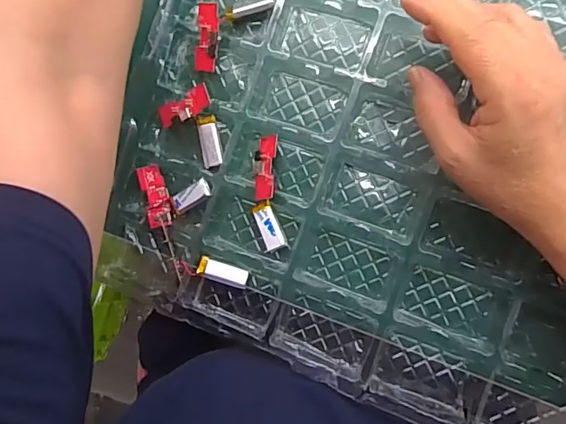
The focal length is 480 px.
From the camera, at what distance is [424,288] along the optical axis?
30.6cm

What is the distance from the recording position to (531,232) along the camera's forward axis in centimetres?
24.7

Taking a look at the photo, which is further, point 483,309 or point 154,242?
point 154,242

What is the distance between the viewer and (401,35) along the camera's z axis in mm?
307

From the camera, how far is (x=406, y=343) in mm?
305

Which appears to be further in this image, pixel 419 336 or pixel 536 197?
pixel 419 336

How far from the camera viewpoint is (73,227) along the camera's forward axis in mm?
205

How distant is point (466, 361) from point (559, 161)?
138 mm

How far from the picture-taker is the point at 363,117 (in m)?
0.315

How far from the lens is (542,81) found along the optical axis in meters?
0.217

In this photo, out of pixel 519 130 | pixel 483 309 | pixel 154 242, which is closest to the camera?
pixel 519 130

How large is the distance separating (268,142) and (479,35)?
0.474 feet

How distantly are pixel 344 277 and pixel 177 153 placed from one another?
0.488ft

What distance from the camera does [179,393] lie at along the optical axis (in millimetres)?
258

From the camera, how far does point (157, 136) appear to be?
34.3 cm

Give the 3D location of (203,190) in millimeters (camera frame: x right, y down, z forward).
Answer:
(-53, -14, 314)

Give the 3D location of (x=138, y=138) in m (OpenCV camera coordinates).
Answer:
(-0.101, -0.052, 0.331)

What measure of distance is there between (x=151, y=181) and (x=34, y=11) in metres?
0.147

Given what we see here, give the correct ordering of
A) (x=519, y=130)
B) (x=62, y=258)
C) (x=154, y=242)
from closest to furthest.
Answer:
1. (x=62, y=258)
2. (x=519, y=130)
3. (x=154, y=242)

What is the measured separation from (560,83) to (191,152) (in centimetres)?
22.8

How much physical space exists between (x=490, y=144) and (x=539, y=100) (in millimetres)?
28

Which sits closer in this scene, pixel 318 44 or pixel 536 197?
pixel 536 197

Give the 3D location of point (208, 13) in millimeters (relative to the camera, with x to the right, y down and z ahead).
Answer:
(-50, -133, 319)
